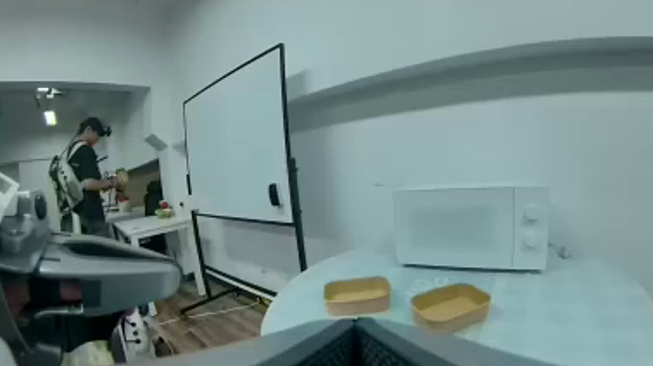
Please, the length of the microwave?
about 44.1 centimetres

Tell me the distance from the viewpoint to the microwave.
about 71.1 centimetres

